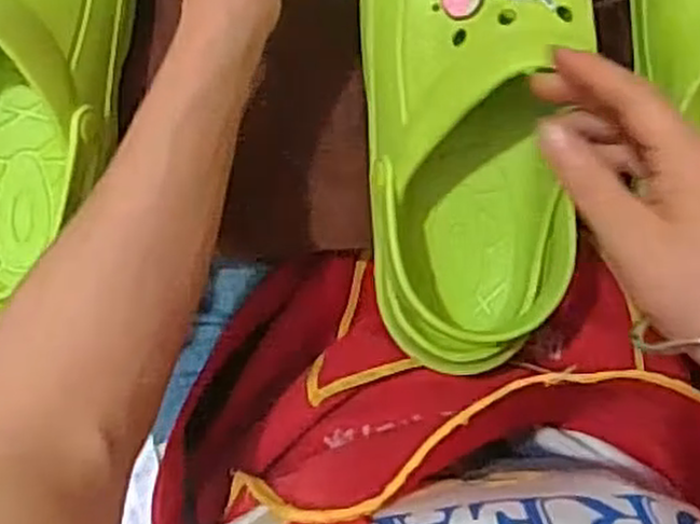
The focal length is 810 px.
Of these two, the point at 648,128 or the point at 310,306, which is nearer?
the point at 648,128

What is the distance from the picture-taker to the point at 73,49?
403 mm

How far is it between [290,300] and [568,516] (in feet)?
0.958

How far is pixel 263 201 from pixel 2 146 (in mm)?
153

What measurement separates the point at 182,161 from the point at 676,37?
0.768ft

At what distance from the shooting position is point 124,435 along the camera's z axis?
352mm

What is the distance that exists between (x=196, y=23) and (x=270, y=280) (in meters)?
0.210

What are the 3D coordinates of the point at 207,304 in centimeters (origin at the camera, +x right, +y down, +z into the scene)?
(-8.9, 2.4, 54.6)

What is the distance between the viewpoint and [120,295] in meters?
0.340

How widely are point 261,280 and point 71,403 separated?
21.2 cm

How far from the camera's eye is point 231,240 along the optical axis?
0.541 meters

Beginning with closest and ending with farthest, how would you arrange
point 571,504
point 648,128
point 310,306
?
point 571,504
point 648,128
point 310,306

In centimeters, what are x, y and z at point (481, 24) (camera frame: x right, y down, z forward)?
(6.2, -11.3, 36.7)

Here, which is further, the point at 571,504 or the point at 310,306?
the point at 310,306

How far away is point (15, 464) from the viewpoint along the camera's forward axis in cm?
31.7

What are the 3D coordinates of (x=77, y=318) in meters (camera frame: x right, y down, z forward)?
(-0.104, 0.019, 0.334)

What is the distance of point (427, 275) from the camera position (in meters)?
0.441

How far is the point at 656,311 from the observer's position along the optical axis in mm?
299

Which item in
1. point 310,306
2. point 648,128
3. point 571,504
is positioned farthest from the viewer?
point 310,306

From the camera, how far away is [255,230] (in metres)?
0.533

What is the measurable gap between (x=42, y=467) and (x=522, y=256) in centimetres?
24.4

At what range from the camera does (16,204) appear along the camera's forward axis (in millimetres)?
451
